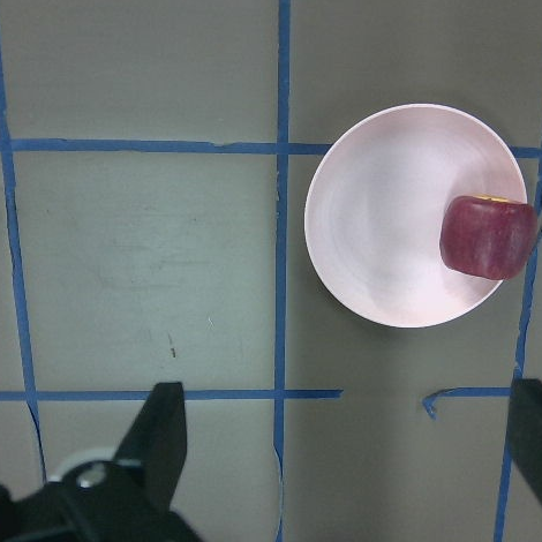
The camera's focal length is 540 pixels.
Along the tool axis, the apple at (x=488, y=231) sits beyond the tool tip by 27.9 cm.
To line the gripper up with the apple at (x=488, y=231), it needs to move 12.6 cm to the right.
